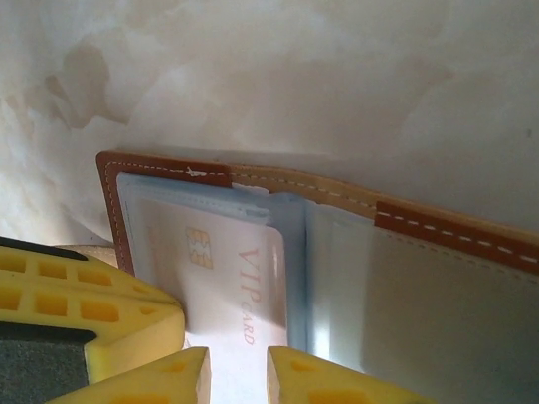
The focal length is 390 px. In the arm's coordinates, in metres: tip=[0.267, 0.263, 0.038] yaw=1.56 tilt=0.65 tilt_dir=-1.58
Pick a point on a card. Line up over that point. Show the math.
Card: pixel (237, 273)
Going straight down, the gripper lands at: (269, 334)
Offset right in the image ≈ -0.011 m
Offset up in the image ≈ 0.015 m
Image right, in the arm's axes = (cos(yaw), sin(yaw)) = (cos(1.56), sin(1.56)) = (0.011, 1.000)
Image up, in the arm's axes = (-sin(yaw), cos(yaw)) = (-1.000, 0.011)
Move = offset right · image right + offset up · image up = -0.011 · (0.011, 1.000) + 0.015 · (-1.000, 0.011) = (-0.015, -0.011) m
New position = tip + move = (0.267, 0.263) + (-0.015, -0.011) = (0.252, 0.252) m
Length of the move = √((-0.015)² + (-0.011)²) = 0.019 m
Lined up already (within 0.02 m)? 0.019 < 0.02, so yes
